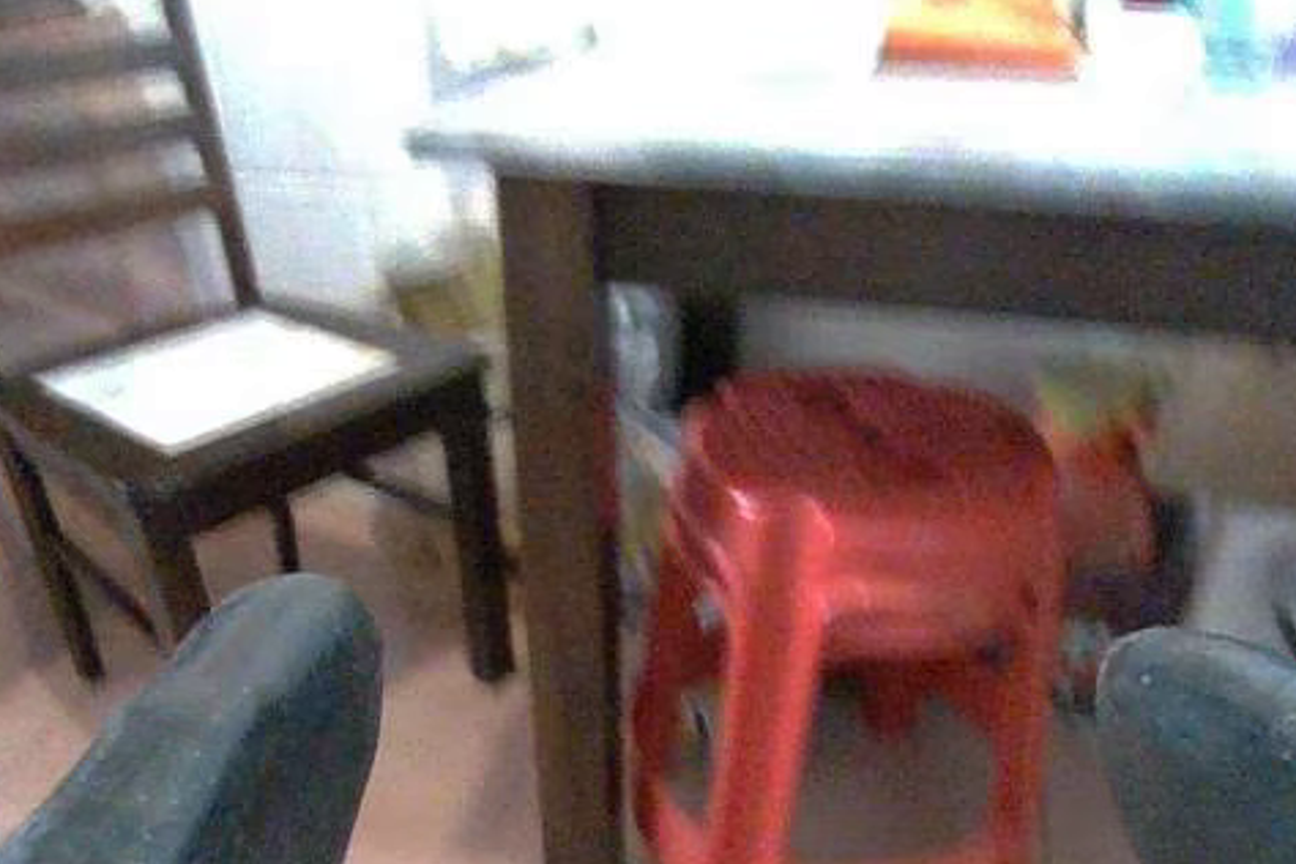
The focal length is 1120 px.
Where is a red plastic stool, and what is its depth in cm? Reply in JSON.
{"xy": [862, 518], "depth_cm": 79.0}
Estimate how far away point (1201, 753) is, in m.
0.085
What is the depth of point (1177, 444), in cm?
110.9
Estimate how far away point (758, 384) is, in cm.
95.7
